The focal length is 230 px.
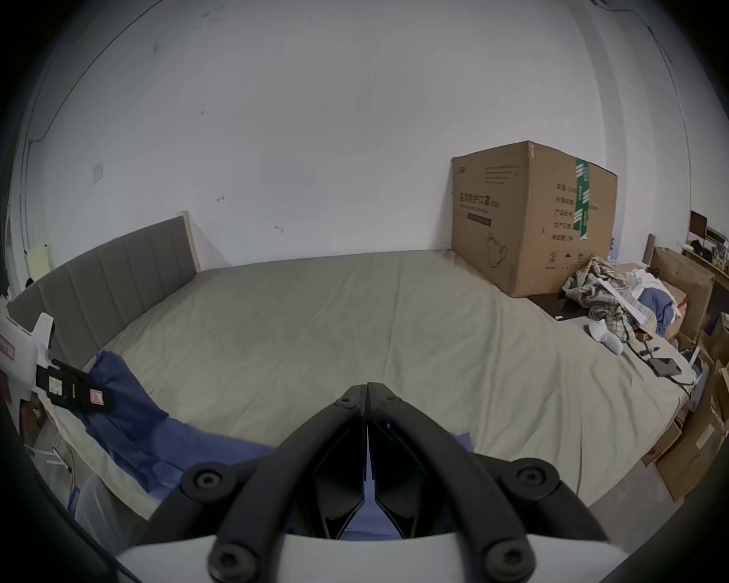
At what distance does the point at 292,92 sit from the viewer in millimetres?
810

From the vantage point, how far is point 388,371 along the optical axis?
422 mm

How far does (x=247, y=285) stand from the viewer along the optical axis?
34.75 inches

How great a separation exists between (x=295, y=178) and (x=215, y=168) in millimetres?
489

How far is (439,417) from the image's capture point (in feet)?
1.035

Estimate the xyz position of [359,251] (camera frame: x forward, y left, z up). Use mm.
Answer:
(1191, 29, 214)

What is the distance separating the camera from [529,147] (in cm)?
44.5

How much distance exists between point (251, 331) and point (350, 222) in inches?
29.88

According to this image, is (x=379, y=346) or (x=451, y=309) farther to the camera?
(x=451, y=309)

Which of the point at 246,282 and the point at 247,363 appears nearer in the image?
the point at 247,363

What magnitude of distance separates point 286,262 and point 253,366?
2.549 ft

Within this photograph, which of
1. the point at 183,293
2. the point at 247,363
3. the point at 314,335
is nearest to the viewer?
the point at 247,363

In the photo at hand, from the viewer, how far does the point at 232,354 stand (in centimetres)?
48.2

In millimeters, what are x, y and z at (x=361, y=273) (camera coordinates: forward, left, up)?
(906, 14, 72)

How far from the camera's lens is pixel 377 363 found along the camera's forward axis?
0.444m

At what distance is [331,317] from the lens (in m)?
0.615

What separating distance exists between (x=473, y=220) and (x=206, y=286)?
1.258 m

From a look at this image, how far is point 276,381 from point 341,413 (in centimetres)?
39.0

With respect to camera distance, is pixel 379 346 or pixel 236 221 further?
pixel 236 221

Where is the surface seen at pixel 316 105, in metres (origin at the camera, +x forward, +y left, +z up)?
(0.851, 0.243, 0.905)

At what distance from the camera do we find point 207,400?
0.350 metres

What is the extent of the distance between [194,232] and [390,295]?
124.1 cm

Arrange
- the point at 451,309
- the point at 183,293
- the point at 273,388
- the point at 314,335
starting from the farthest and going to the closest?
the point at 183,293 → the point at 451,309 → the point at 314,335 → the point at 273,388
